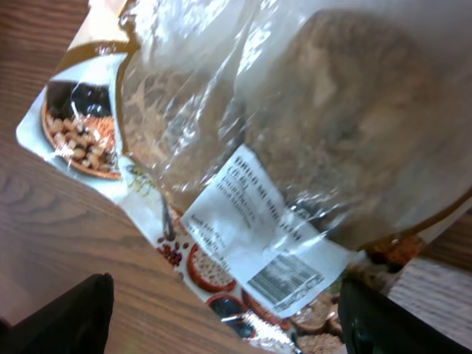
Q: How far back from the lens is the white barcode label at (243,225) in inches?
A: 3.9
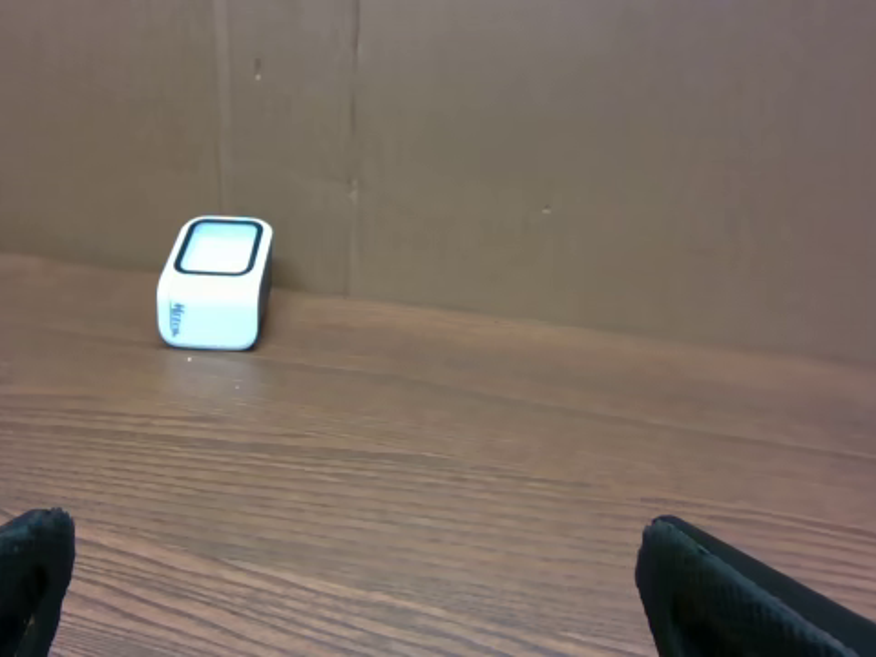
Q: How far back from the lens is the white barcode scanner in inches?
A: 20.7
